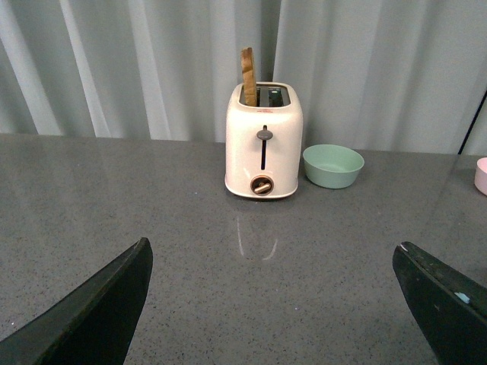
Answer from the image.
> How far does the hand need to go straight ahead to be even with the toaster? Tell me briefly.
Looks like 36.1 centimeters.
